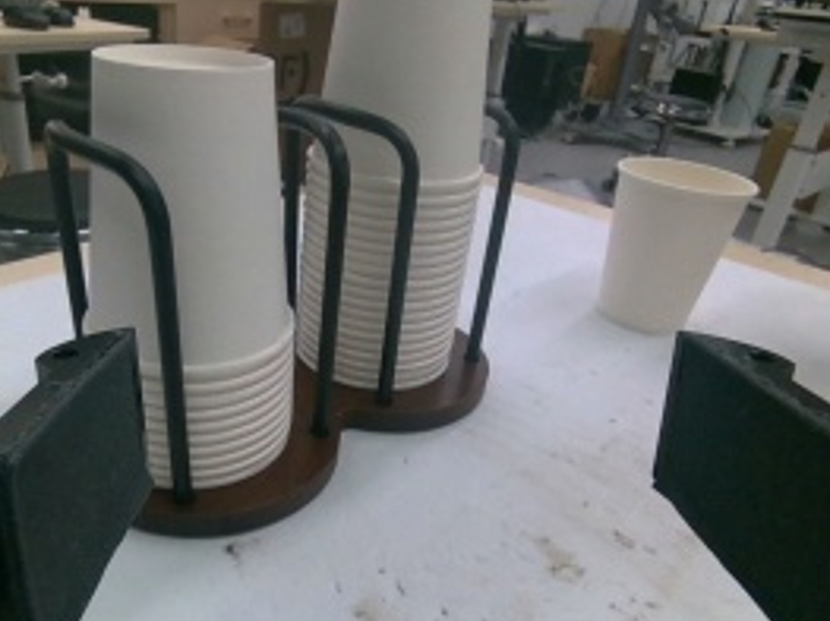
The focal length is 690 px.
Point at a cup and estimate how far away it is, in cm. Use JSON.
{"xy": [683, 197], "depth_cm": 36.8}
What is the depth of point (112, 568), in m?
0.23
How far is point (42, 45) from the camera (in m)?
1.39
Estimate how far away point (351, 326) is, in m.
0.29
